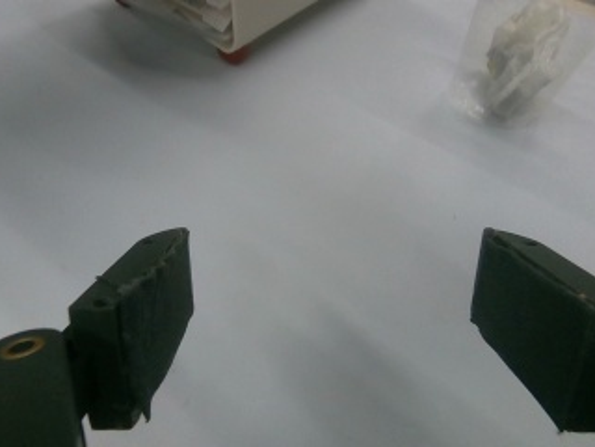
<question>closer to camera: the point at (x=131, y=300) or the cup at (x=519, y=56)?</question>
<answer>The point at (x=131, y=300).</answer>
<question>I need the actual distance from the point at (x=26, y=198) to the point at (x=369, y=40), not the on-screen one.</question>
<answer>~20.0 centimetres.</answer>
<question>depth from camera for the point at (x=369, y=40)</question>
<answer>~24.3 centimetres.</answer>
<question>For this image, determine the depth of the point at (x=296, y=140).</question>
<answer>~19.1 centimetres.</answer>
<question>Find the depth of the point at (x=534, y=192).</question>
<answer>~18.1 centimetres.</answer>
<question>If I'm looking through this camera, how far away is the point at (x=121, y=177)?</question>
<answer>~17.3 centimetres.</answer>
